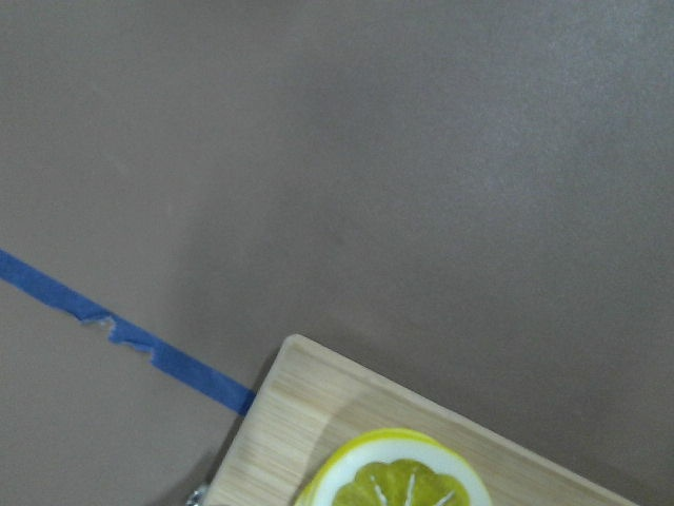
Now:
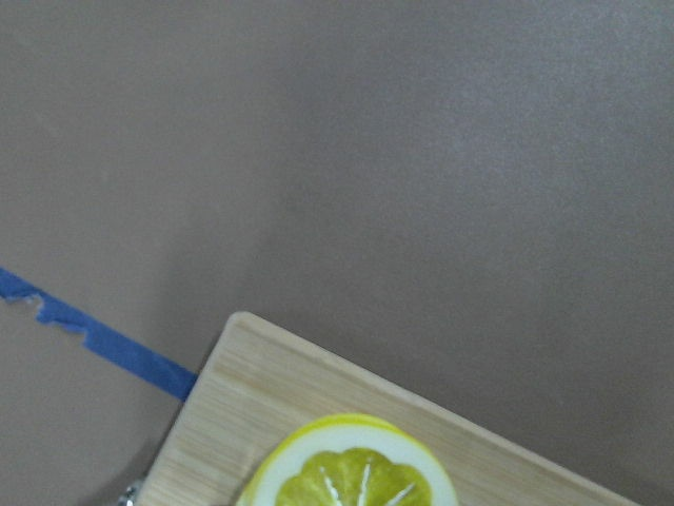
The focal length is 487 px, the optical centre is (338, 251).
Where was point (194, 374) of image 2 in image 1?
[250, 390]
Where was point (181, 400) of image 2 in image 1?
[239, 413]
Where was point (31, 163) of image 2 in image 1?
[103, 199]
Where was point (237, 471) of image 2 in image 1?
[293, 479]
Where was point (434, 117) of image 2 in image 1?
[466, 157]
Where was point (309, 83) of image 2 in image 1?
[352, 126]
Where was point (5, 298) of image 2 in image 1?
[81, 321]
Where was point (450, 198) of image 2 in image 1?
[480, 231]
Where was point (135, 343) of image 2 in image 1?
[197, 361]
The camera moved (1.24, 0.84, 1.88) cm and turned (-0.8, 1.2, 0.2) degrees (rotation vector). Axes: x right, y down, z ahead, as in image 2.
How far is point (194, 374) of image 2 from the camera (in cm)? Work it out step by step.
Same point in image 1: (250, 390)
Lens distortion: small
With the camera's turn undone = (250, 390) rotated by (0.8, -1.2, -0.2) degrees = (240, 384)
Shift in x = 240 − 194 = 46 px
Pixels from centre = 240 − 338 = -98 px
Depth = (focal length × move right − pixels from centre × move ahead) / shift = (487 × 1.24 − (-98) × 1.88) / 46 = (603.88 − (-184.24)) / 46 = 788.12 / 46 = 17.1 cm
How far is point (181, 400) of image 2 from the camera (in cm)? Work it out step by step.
Same point in image 1: (239, 413)
Lens distortion: small
With the camera's turn undone = (239, 413) rotated by (0.8, -1.2, -0.2) degrees = (229, 407)
Shift in x = 229 − 181 = 48 px
Pixels from centre = 229 − 338 = -109 px
Depth = (focal length × move right − pixels from centre × move ahead) / shift = (487 × 1.24 − (-109) × 1.88) / 48 = (603.88 − (-204.92)) / 48 = 808.8 / 48 = 16.8 cm
